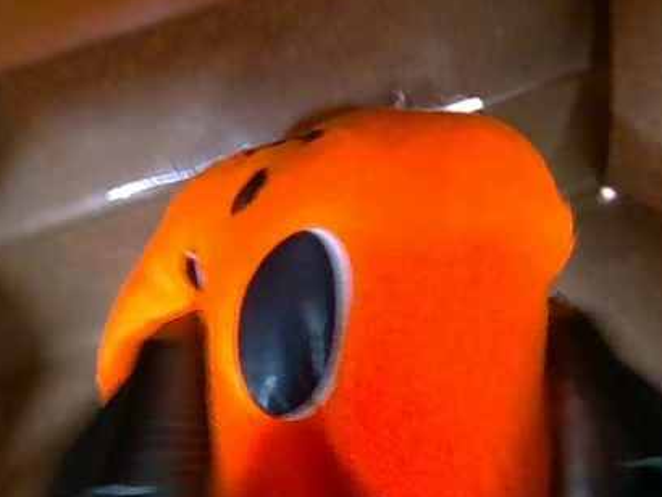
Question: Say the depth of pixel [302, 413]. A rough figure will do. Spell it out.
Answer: seven centimetres

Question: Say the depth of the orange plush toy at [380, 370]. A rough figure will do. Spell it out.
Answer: seven centimetres

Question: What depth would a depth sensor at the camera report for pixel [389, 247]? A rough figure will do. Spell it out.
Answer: eight centimetres

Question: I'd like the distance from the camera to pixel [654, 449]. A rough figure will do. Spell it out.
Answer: seven centimetres

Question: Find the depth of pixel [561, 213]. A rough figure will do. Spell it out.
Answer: nine centimetres

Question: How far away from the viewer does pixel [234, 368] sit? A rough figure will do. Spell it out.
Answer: eight centimetres

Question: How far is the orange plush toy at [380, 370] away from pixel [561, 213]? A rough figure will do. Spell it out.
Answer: four centimetres

